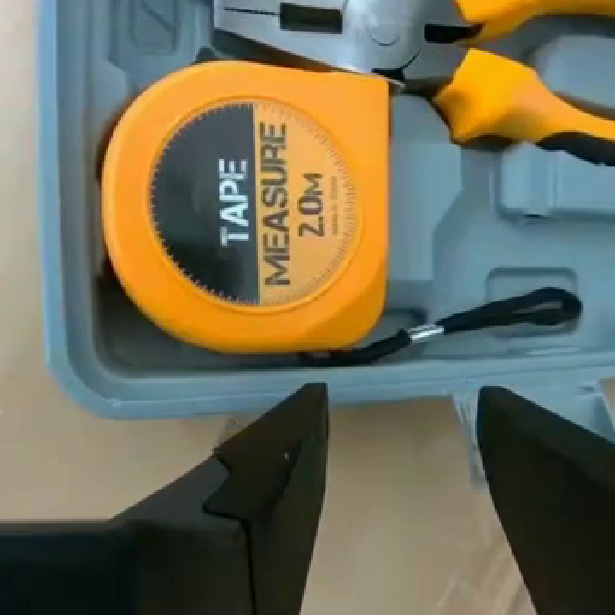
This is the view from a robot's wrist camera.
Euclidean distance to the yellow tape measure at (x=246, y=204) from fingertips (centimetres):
5.2
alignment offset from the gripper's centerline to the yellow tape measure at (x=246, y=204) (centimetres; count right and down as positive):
[-3.3, -3.8]
